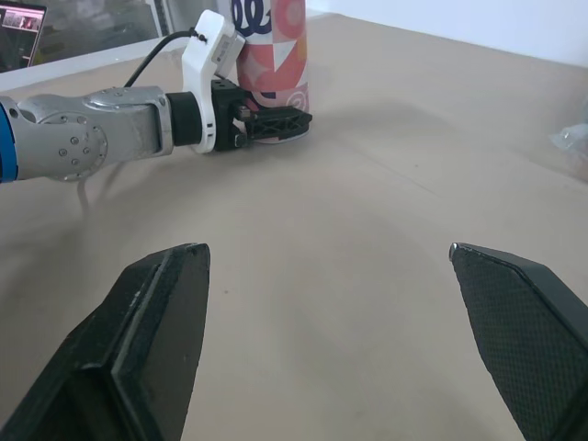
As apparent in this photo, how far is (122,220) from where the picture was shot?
0.286 metres

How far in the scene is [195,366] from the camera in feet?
0.265

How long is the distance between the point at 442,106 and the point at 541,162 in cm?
13.5

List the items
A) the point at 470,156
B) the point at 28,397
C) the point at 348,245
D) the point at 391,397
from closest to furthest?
1. the point at 28,397
2. the point at 391,397
3. the point at 348,245
4. the point at 470,156

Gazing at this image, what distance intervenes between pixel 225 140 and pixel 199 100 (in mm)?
43

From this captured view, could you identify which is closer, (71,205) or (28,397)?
(28,397)

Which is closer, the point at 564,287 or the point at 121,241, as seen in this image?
the point at 564,287

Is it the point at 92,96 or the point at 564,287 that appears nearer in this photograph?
the point at 564,287

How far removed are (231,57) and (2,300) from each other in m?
0.252

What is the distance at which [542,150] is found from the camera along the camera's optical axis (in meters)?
0.320

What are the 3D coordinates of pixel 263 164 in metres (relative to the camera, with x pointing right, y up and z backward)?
(-0.030, 0.052, -0.333)

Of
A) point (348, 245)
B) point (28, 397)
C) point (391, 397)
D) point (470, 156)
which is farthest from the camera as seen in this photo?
point (470, 156)

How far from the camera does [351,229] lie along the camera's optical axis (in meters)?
0.260

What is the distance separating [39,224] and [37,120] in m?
0.088

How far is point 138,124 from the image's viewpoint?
0.296m

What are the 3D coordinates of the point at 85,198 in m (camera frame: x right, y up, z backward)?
(-0.184, 0.019, -0.312)

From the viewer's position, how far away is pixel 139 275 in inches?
2.80

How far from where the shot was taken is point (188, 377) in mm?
76

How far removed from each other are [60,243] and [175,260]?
24.8 centimetres

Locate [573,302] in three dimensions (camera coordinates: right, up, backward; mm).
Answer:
(51, -15, -65)

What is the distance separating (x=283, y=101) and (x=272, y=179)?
0.286 feet

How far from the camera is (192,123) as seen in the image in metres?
0.321

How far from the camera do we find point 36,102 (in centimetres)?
25.4
